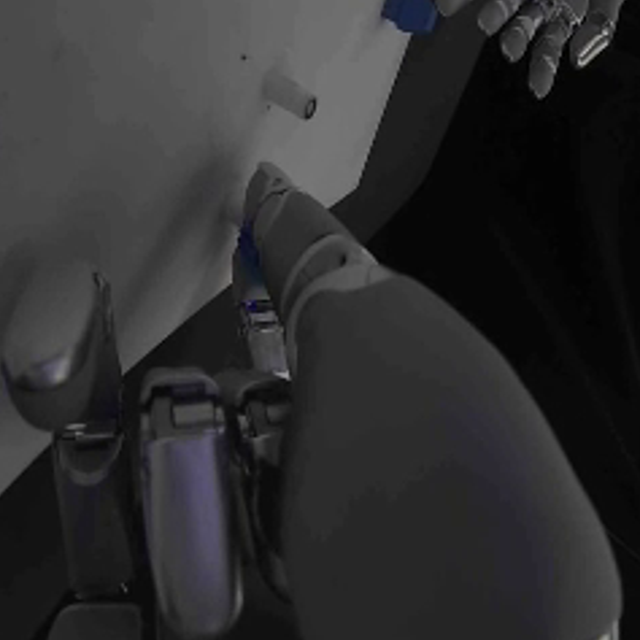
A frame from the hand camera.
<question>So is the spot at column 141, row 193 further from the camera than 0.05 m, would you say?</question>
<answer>yep</answer>
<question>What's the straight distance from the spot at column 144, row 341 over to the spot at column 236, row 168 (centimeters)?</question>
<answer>6.3 cm</answer>
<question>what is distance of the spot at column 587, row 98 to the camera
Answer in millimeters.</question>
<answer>600 mm</answer>
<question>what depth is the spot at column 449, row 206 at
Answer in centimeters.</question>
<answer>69.3 cm</answer>
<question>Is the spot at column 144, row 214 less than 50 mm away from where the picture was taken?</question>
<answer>nope</answer>
